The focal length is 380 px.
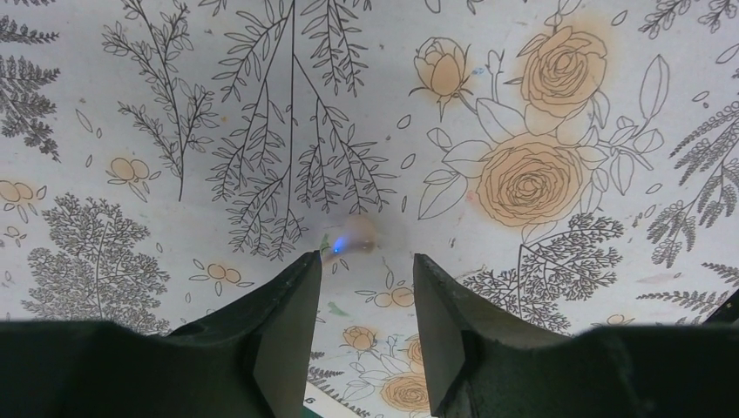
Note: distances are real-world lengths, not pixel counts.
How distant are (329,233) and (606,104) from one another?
0.12m

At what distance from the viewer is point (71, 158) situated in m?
0.15

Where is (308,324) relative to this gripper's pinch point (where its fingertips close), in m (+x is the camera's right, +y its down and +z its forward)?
(-0.017, 0.016, -0.033)

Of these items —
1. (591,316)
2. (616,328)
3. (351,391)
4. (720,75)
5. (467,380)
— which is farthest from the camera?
(351,391)

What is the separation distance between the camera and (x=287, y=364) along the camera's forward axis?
8.6cm

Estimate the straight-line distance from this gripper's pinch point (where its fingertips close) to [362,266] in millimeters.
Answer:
24

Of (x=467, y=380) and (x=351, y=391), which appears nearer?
(x=467, y=380)

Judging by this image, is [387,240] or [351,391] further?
[351,391]

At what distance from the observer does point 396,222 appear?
0.16 meters

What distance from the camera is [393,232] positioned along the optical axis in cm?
16.1

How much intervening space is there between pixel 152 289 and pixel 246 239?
0.220 feet

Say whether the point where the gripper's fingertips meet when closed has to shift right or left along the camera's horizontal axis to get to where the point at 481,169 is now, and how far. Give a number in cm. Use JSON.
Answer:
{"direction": "right", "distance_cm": 4.4}

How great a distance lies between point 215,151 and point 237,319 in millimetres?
89

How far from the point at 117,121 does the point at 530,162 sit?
159 millimetres

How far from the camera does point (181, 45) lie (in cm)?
12.7

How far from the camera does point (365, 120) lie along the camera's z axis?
13.6 cm

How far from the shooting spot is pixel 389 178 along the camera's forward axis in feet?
0.48

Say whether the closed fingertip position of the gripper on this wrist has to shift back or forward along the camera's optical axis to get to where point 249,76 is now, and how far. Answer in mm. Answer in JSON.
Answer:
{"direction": "back", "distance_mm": 19}

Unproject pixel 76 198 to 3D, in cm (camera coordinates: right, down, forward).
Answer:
(-13.2, -0.6, 16.5)

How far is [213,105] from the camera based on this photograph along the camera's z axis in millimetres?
137

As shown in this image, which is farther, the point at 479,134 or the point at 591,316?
the point at 591,316

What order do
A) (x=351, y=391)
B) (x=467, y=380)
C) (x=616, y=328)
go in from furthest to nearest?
(x=351, y=391) > (x=467, y=380) > (x=616, y=328)

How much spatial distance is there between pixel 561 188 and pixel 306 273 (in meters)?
0.10

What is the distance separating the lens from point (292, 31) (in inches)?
4.79

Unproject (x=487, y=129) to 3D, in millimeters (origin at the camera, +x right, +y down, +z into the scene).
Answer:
(42, -30, 134)

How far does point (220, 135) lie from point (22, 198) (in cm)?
10.5

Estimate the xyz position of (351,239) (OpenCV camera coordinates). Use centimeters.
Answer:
(-0.9, 1.1, 16.5)
